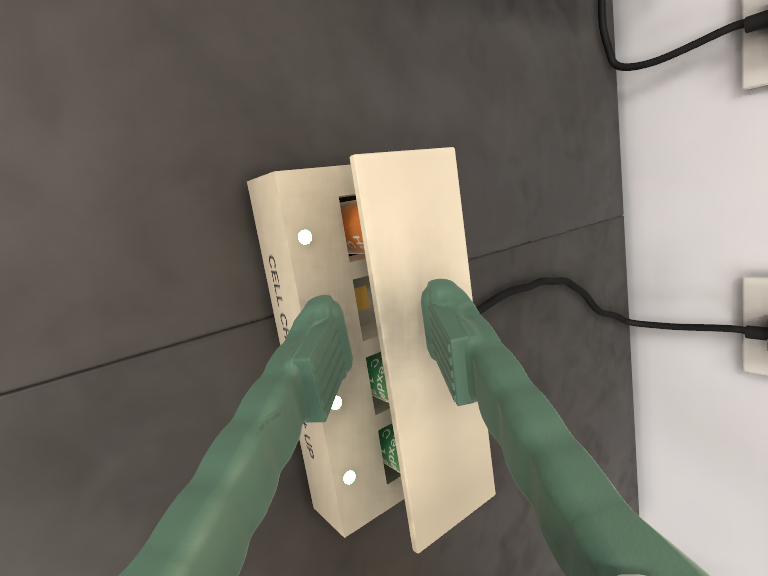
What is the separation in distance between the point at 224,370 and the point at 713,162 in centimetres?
41.2

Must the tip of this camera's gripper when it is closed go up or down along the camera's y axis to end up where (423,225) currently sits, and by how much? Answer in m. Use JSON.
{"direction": "up", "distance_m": 0.041}

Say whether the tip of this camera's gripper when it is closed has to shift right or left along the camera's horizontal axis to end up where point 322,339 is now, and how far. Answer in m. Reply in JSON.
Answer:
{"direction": "left", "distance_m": 0.021}

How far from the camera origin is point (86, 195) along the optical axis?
0.172 m

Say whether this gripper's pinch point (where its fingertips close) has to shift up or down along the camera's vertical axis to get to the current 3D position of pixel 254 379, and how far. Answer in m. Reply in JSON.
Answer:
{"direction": "down", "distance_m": 0.029}

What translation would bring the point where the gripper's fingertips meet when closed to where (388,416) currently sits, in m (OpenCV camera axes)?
(0.001, 0.049, 0.047)

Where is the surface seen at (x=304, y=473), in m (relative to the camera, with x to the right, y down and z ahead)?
(-0.042, 0.098, 0.237)

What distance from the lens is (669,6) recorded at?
372mm

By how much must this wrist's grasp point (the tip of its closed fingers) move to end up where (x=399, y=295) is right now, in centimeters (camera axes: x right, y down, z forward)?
(0.5, -1.2, 0.4)

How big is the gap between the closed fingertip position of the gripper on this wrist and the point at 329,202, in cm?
6.1

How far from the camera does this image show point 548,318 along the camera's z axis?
362 mm

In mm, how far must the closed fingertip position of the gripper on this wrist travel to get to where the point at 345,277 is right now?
38

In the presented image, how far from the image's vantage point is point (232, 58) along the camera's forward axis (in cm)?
20.2

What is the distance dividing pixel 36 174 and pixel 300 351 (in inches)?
4.69

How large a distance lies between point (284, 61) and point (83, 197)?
11.0cm

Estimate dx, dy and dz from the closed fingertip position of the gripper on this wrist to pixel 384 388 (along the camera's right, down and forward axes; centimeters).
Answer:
(-0.1, 3.2, 3.3)

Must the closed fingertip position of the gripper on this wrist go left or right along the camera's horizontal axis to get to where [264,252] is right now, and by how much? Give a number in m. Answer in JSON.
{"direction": "left", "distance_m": 0.056}

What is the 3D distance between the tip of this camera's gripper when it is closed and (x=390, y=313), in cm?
0.5

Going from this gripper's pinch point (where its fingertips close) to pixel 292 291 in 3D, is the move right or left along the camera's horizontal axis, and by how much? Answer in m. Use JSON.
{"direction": "left", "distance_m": 0.040}

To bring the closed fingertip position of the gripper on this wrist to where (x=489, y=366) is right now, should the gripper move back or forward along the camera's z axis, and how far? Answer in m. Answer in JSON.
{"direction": "back", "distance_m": 0.054}
